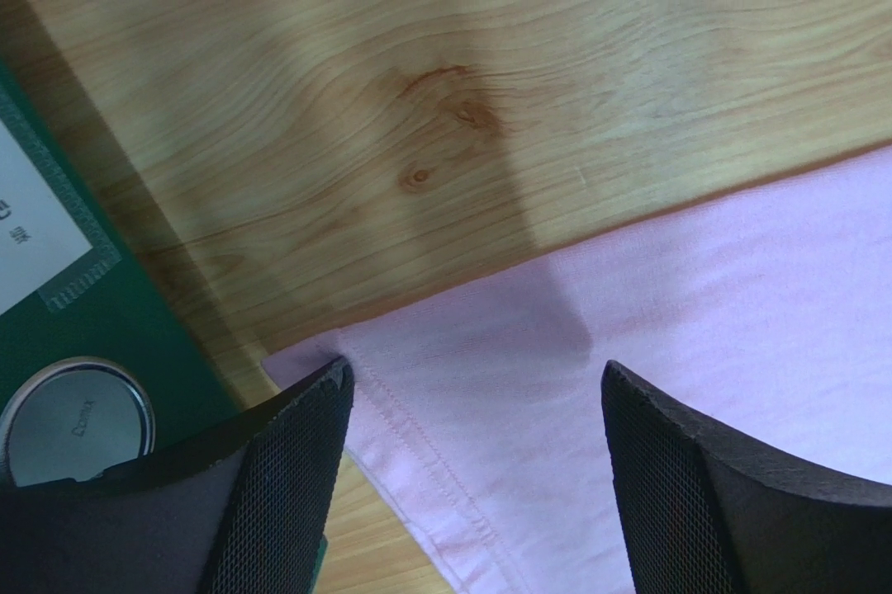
Input: The round silver cap near (74, 427) is the target. Which way does the pink cloth near (794, 299) have to move in the image to reach it, right or left? Format: JSON
Output: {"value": "left"}
Input: Should the green book go left or right if it is to be horizontally centred in this photo? Format: JSON
Output: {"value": "right"}
Input: In image coordinates, must the green book move up or down to reach the round silver cap near (74, 427)? Format: JSON
Output: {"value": "down"}
Input: If a person carried the pink cloth near (794, 299) to the round silver cap near (74, 427), would they be moving it farther from the camera or closer to the camera? Format: JSON
Output: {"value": "closer"}
Input: From the camera's viewpoint, does the green book sit closer or farther than the pink cloth near (794, 299)? Format: JSON
Output: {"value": "closer"}
